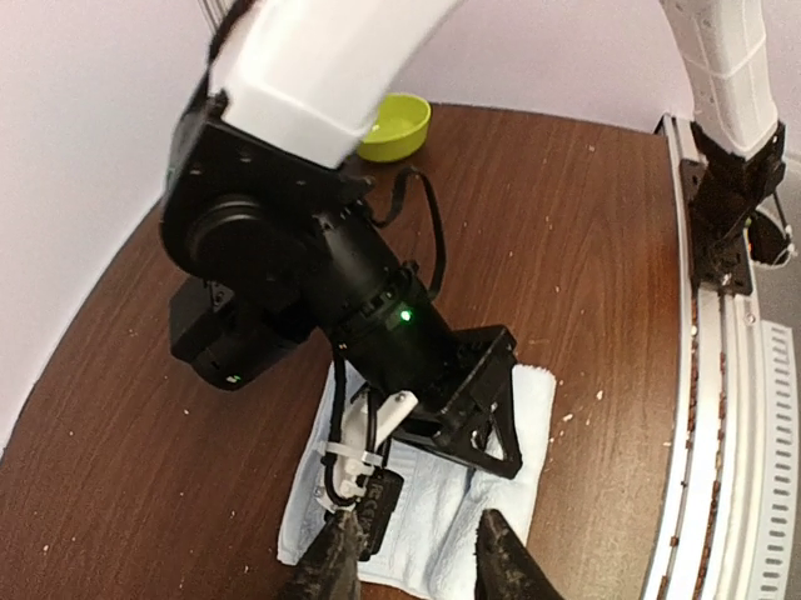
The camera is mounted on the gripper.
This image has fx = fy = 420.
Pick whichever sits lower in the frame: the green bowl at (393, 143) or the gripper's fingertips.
The gripper's fingertips are lower in the frame.
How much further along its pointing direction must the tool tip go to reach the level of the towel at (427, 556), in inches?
Estimated 4 in.
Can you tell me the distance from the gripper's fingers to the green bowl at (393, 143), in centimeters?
I estimate 45 cm.
